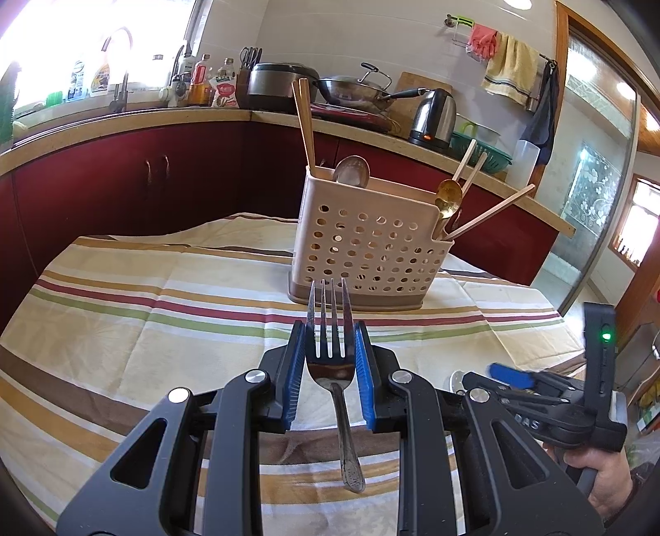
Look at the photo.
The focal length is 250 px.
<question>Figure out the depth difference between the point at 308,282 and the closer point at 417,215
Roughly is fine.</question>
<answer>39 mm</answer>
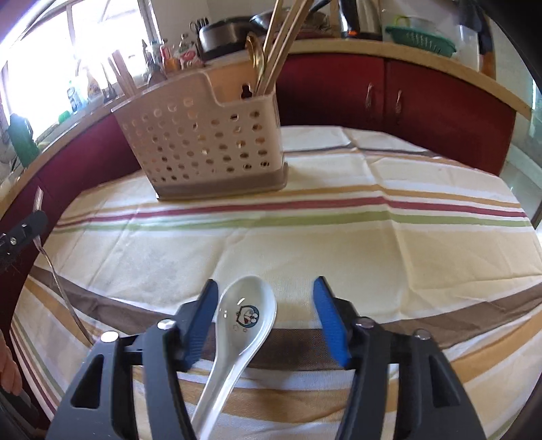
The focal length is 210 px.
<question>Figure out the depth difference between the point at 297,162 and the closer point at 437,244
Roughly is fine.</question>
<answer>118 mm</answer>
